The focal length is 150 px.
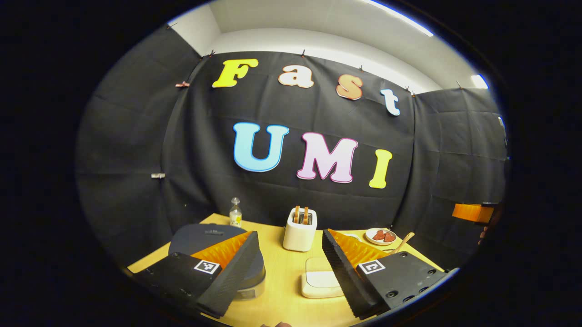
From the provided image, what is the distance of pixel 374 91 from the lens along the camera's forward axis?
30.69 inches

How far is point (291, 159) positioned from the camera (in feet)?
2.695

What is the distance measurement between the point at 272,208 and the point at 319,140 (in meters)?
0.533

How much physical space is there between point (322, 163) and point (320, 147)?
0.104m

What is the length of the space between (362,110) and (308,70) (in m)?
0.504

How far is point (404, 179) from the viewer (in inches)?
30.47

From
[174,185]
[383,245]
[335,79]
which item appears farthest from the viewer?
[335,79]

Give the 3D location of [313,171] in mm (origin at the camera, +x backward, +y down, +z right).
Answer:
(-829, 34, 126)

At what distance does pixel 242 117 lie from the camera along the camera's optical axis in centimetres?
79.8

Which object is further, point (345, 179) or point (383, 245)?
point (345, 179)

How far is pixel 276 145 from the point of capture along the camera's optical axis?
0.816m

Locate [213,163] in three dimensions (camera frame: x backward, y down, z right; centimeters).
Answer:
(-77.3, -2.0, -45.6)

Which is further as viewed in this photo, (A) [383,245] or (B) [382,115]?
(B) [382,115]

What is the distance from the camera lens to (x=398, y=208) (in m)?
0.785

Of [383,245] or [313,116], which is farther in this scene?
[313,116]

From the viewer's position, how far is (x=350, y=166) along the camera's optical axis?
2.667ft

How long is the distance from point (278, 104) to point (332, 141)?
42.0cm

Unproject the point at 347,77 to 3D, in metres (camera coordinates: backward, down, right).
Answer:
(-0.808, -0.735, 0.405)

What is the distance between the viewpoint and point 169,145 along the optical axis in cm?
71.2

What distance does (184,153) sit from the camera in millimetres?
751

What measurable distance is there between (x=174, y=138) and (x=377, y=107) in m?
1.387

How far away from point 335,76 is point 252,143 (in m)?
0.789

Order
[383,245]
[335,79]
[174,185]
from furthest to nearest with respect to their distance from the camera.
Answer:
1. [335,79]
2. [174,185]
3. [383,245]
